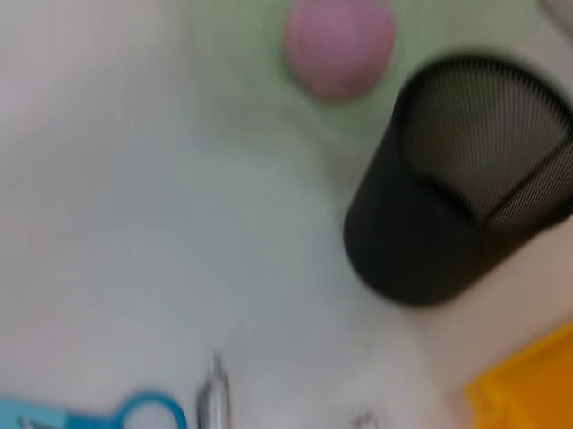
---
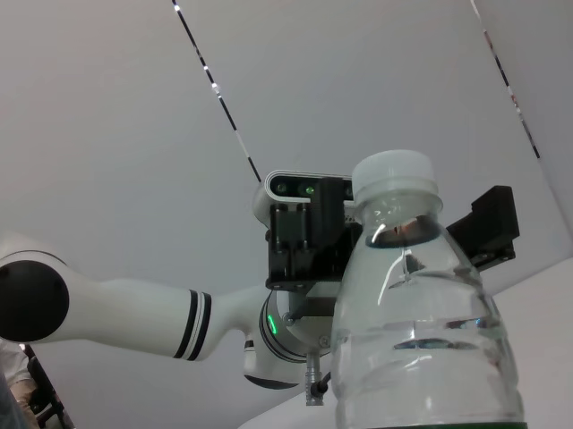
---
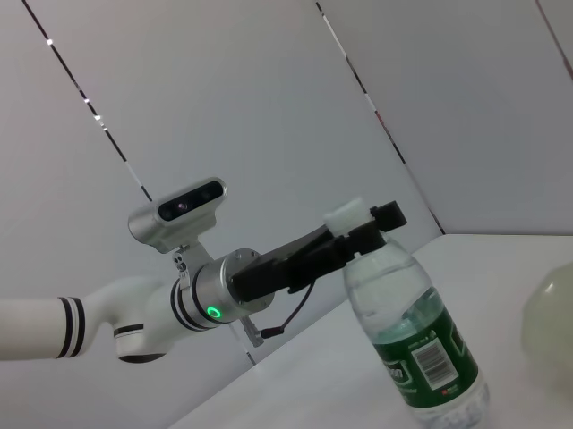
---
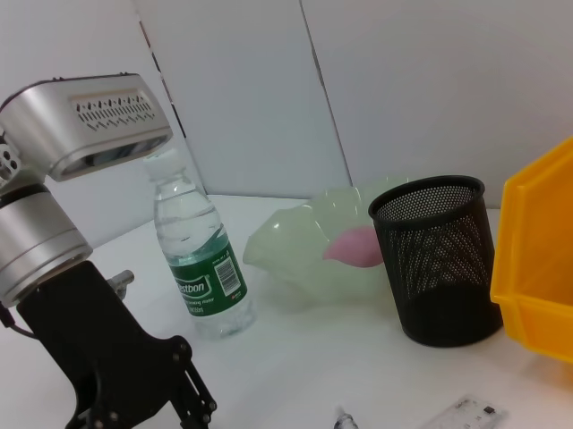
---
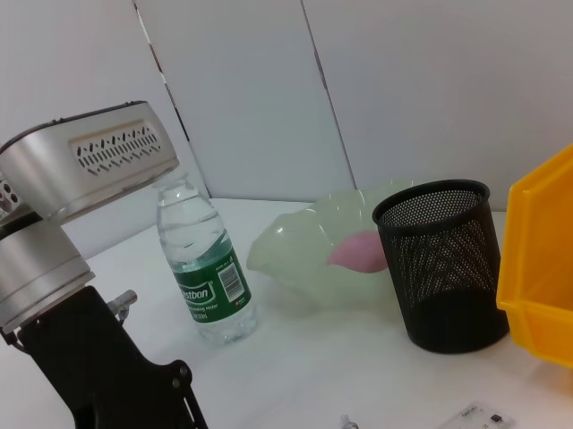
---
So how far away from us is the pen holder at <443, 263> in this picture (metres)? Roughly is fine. 0.37 m
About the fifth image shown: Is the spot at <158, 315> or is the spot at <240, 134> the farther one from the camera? the spot at <240, 134>
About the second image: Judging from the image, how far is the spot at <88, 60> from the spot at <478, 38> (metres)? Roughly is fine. 0.57 m
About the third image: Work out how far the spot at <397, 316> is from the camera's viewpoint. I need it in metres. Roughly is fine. 0.40 m
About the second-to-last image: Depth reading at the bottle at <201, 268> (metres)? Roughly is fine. 0.48 m
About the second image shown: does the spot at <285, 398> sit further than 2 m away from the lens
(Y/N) N
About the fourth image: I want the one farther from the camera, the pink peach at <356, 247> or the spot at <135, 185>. the spot at <135, 185>
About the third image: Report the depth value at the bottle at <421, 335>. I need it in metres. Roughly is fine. 0.40 m
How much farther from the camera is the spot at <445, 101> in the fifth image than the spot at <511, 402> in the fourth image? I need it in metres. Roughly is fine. 0.25 m
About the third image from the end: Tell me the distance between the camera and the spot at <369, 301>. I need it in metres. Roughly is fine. 0.41 m
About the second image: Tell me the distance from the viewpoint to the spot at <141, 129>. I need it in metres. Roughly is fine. 0.79 m
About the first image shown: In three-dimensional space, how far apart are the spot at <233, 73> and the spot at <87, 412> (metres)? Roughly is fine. 0.21 m
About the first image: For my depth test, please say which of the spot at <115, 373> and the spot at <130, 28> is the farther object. the spot at <130, 28>
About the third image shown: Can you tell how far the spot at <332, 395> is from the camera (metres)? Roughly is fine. 0.64 m
